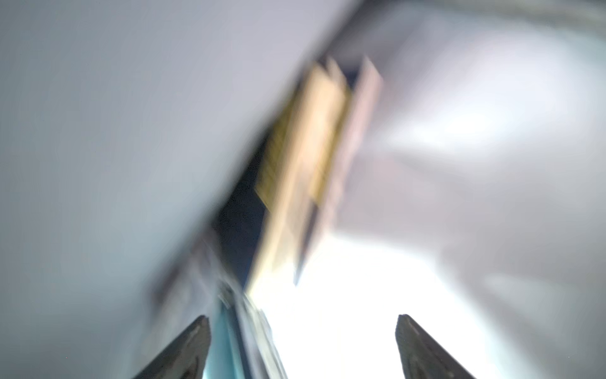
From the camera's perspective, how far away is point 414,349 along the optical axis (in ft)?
0.251

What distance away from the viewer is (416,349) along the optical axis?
0.247 feet

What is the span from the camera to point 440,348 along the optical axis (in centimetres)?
7.0

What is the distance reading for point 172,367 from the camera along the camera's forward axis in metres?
0.066

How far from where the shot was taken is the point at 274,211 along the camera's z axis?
0.164 m

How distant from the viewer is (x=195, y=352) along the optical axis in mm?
80

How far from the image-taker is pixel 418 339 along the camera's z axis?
2.93 inches

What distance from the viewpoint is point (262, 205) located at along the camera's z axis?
17.6 centimetres
